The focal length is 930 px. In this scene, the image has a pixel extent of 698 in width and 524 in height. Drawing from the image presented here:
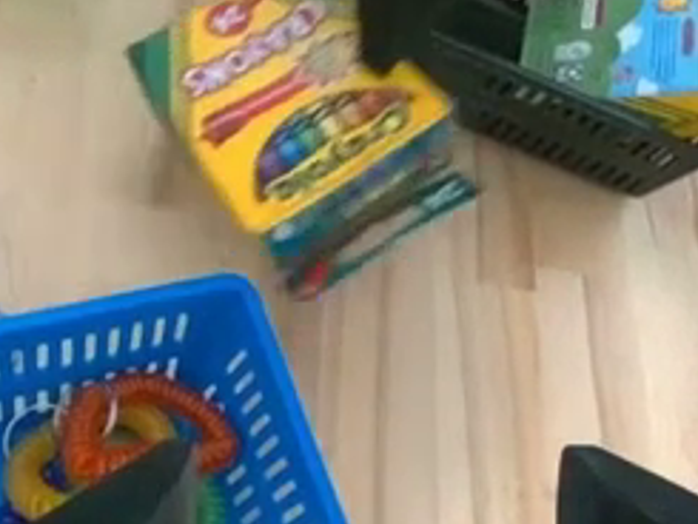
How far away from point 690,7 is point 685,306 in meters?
0.127

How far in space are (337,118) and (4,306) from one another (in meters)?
0.128

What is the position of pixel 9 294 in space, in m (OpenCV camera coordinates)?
(-0.115, 0.011, 0.309)

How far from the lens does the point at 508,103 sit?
0.390 meters

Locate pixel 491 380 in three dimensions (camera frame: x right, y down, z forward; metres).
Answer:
(0.054, 0.046, 0.356)

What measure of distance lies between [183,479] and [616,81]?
1.133 ft

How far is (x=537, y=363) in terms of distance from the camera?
367mm

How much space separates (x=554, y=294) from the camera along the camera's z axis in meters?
0.387

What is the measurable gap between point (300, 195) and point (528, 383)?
0.133 m

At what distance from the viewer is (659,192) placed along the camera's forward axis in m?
0.438

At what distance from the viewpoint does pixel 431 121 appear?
0.947 ft

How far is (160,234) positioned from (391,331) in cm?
9.4

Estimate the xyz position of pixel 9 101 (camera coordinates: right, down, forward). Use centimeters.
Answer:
(-12.8, -6.0, 34.7)

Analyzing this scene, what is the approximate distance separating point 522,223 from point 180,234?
149 mm

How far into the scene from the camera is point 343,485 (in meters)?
0.314

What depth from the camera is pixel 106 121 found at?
356 millimetres

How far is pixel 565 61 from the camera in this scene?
1.375ft

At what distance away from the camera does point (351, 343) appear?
0.344 metres
